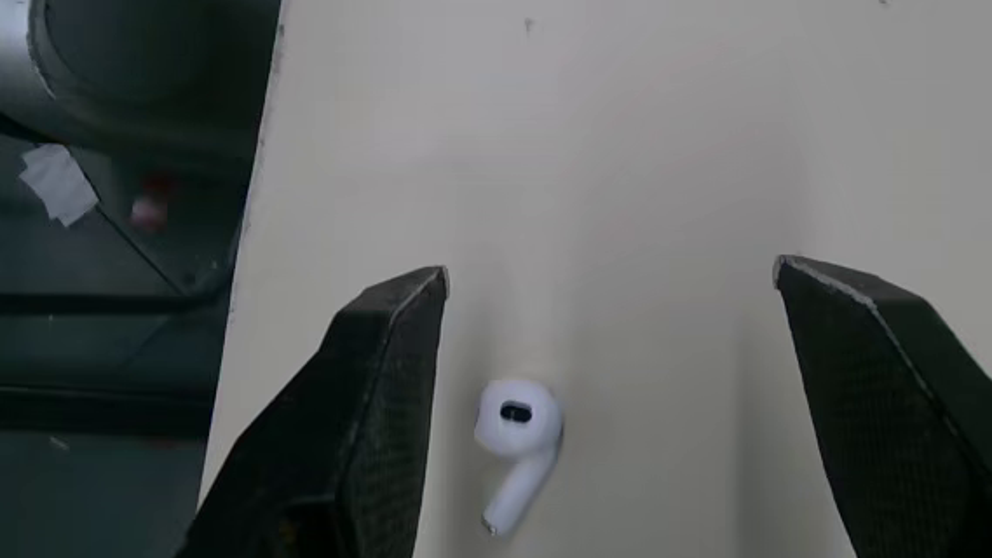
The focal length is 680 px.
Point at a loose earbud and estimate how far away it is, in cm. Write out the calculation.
Position in the image: (515, 443)
Endpoints: (518, 379), (518, 523)
Size in pixels = 523 - 379 = 144 px
Physical size ~ 2.9 cm
Depth = focal length * physical size / size in pixels = 680 * 2.9 / 144 = 13.7 cm
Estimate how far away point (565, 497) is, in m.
0.140
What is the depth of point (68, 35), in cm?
25.4
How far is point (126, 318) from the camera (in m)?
0.859
